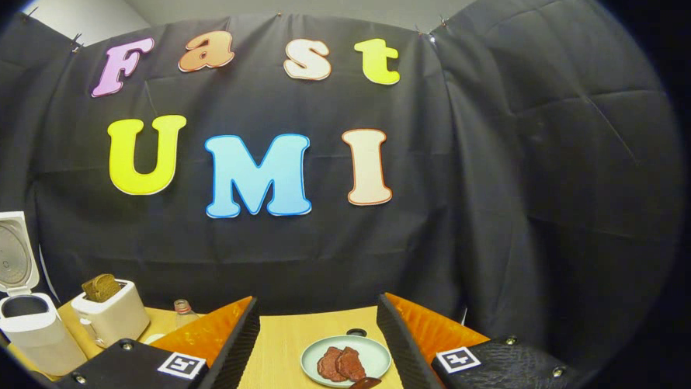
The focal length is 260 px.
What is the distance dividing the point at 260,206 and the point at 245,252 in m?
0.18

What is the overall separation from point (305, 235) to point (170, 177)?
1.702 feet

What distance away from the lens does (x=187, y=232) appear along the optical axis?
71.0 cm

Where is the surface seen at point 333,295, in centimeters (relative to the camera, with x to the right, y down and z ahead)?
(-3.3, 40.1, 81.6)

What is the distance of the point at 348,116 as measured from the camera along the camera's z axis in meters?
0.88

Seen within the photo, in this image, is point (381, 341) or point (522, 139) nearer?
point (381, 341)

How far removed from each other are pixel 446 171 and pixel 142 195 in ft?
3.70

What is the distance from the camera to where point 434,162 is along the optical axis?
0.93 meters

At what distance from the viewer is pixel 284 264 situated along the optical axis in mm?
786

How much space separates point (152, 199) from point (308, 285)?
2.118 feet

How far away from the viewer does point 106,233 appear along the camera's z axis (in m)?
0.60

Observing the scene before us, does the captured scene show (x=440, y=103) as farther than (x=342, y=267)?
Yes

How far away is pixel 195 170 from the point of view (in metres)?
0.72

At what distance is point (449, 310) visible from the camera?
0.78 metres

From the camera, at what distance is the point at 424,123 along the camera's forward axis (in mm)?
959

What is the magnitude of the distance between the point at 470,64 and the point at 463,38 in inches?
7.00

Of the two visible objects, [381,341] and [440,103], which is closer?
[381,341]

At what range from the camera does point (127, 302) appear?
400mm

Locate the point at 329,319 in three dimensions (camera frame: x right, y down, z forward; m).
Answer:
(-0.035, 0.417, 0.654)

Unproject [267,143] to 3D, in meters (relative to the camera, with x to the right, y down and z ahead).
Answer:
(-0.258, -0.196, 0.795)

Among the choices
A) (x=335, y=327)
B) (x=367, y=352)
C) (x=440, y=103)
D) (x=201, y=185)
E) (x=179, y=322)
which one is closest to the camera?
(x=179, y=322)

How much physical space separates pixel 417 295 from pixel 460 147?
64.8 cm

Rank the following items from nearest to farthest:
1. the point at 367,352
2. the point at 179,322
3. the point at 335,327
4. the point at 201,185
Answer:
the point at 179,322 < the point at 367,352 < the point at 335,327 < the point at 201,185
